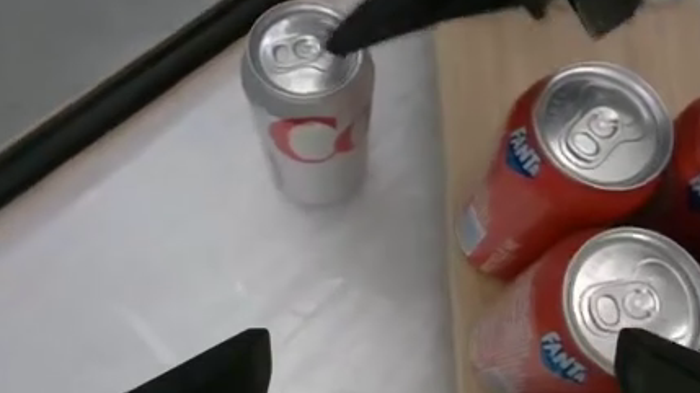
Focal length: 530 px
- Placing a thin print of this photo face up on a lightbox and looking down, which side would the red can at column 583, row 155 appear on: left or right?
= right
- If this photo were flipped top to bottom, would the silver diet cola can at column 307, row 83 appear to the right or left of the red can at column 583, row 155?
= left
